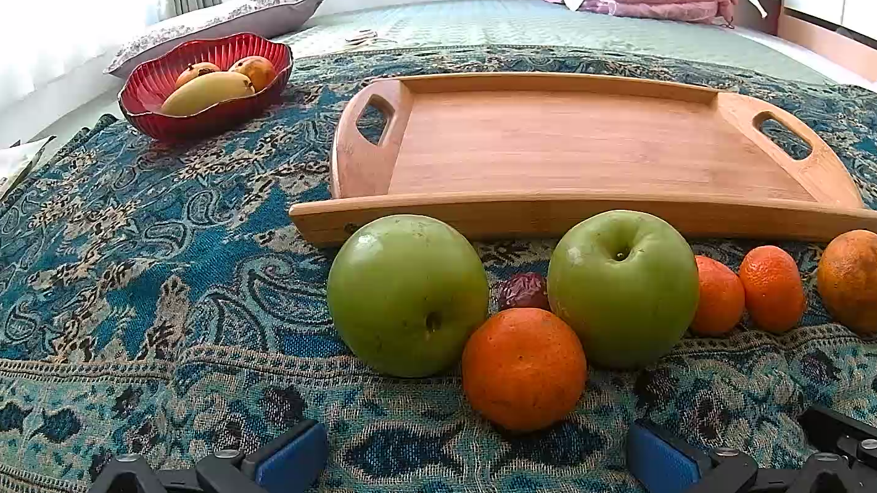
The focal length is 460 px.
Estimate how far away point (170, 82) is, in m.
0.426
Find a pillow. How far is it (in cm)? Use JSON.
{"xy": [274, 13], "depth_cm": 102.1}
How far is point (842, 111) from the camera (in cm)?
48.4
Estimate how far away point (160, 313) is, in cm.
19.6
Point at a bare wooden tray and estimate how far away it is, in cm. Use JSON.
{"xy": [497, 155], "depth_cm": 29.1}
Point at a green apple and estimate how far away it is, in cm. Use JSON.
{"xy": [623, 272], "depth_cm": 14.3}
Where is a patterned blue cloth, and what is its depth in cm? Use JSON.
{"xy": [158, 314], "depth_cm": 19.6}
